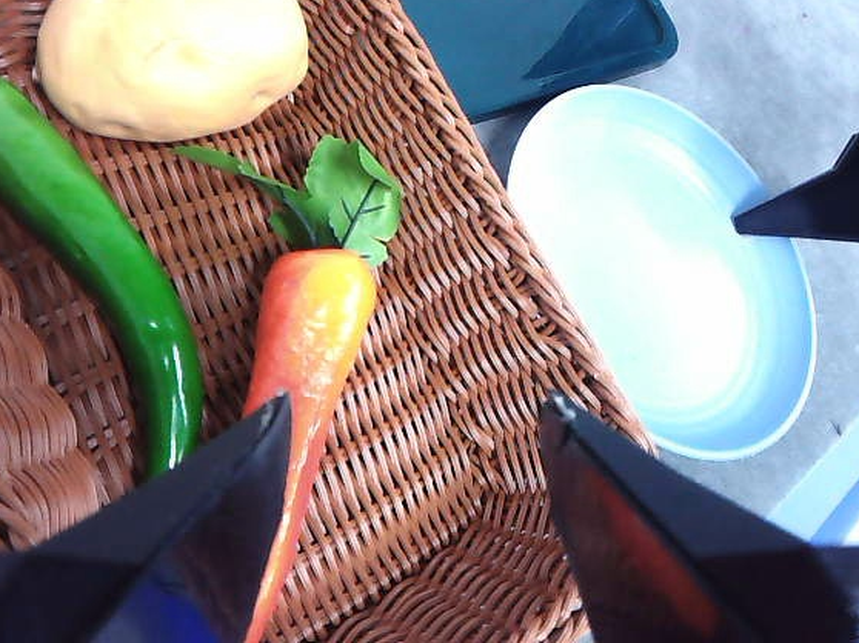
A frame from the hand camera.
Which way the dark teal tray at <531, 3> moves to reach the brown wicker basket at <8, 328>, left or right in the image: left.
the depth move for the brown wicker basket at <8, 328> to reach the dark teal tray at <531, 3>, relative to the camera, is farther
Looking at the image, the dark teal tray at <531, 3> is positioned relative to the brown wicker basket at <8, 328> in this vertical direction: up.
